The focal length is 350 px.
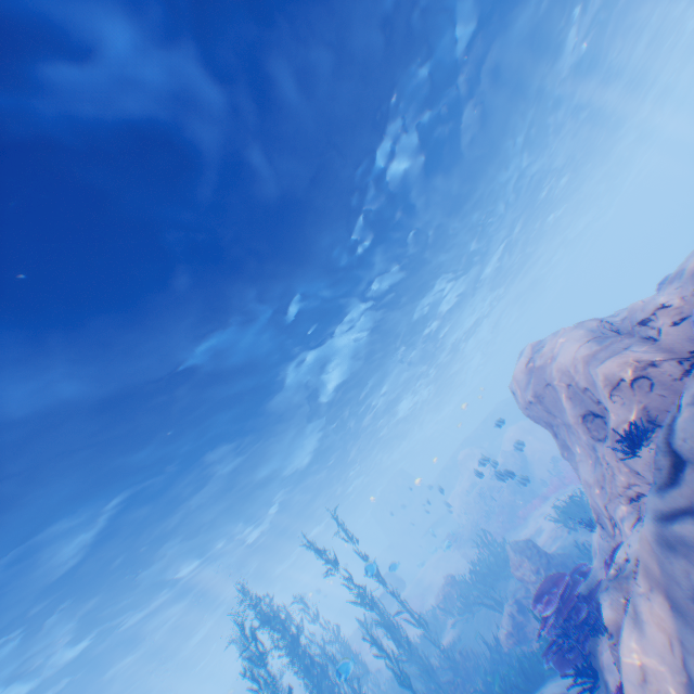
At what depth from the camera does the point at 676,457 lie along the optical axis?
3.79 metres

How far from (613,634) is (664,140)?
82.3 m

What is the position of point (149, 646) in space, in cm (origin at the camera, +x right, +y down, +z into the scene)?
(-1348, 2043, 2364)

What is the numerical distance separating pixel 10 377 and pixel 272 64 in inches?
342

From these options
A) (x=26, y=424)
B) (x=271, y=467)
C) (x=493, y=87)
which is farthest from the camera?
(x=271, y=467)

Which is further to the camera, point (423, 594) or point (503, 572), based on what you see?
point (423, 594)

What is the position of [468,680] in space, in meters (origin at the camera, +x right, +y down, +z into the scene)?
(4.61, 12.60, 13.11)

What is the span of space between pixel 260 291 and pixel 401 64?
7.70 meters

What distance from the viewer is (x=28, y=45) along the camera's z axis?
4945 millimetres

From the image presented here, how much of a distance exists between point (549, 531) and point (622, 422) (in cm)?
1319

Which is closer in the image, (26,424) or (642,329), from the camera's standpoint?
(642,329)

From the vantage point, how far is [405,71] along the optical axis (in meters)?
10.1

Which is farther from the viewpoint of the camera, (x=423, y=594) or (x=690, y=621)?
(x=423, y=594)

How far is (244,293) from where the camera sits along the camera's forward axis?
35.2ft

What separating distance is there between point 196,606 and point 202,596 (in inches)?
50.9

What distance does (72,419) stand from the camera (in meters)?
9.01

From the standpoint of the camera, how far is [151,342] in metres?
9.35

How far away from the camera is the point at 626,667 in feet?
12.8

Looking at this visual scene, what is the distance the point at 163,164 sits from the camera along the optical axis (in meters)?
7.05

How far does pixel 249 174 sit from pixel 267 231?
1707mm

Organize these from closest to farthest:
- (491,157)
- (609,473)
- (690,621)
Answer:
(690,621), (609,473), (491,157)

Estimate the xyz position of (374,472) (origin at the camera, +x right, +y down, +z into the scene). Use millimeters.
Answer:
(3755, 17009, 47125)

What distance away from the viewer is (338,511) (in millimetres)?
45156
